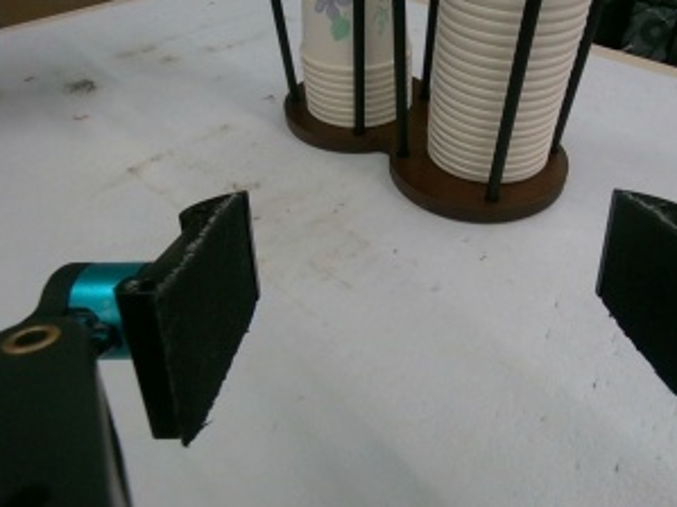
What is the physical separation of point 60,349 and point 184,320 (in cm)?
1.7

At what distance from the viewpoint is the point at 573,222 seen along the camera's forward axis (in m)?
0.26

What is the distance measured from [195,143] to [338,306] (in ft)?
0.58

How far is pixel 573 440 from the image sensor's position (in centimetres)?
17.2

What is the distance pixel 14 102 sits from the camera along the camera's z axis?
40.2 cm

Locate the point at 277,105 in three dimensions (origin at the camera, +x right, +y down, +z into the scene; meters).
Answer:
(-0.045, -0.111, 0.373)

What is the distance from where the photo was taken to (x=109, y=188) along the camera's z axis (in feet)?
1.01

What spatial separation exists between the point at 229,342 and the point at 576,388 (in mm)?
150

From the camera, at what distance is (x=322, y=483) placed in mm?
171

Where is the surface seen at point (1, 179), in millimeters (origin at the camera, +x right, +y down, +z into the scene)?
(-207, -46, 324)

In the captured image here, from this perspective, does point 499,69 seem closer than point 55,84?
Yes

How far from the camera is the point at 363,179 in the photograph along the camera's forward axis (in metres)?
0.30

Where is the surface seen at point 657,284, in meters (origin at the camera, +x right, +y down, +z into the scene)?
(0.059, 0.006, 0.085)

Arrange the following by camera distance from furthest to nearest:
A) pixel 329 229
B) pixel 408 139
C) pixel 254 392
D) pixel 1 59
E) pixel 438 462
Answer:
pixel 1 59
pixel 408 139
pixel 329 229
pixel 254 392
pixel 438 462

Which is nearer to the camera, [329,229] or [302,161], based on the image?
[329,229]

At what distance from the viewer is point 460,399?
0.19 m

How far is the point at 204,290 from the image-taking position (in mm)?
86

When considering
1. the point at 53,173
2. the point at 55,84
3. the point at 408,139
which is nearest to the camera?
the point at 408,139

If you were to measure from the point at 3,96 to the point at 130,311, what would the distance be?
1.421 ft

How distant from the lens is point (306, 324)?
22.1 cm

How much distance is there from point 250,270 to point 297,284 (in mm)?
130

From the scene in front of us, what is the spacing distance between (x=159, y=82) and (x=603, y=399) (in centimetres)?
39.0

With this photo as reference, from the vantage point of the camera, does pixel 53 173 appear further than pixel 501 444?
Yes
